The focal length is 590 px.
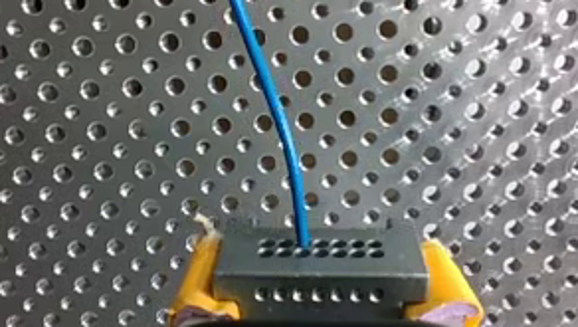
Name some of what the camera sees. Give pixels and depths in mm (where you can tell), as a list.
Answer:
- grey connector (317, 266): 125 mm
- cable (262, 74)

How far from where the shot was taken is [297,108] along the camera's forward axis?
28.3 cm

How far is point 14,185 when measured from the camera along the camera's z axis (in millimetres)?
301

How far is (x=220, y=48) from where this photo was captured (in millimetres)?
278

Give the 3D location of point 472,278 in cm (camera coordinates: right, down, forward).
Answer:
(9.4, 5.9, 30.2)

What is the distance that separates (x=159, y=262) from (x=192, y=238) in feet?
0.073

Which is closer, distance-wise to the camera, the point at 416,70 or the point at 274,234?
the point at 274,234

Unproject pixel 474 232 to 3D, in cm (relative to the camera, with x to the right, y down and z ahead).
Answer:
(9.3, 3.5, 29.7)

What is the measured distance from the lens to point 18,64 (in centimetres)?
28.5

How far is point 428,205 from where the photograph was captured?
0.958 ft

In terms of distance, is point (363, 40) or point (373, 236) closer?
point (373, 236)

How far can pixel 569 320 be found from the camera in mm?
305

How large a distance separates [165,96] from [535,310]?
216 mm

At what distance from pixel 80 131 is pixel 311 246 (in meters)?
0.195

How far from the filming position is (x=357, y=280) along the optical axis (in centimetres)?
12.3

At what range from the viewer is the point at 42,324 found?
0.322 m

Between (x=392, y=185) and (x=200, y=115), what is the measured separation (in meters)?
0.099

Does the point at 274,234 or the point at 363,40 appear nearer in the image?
the point at 274,234
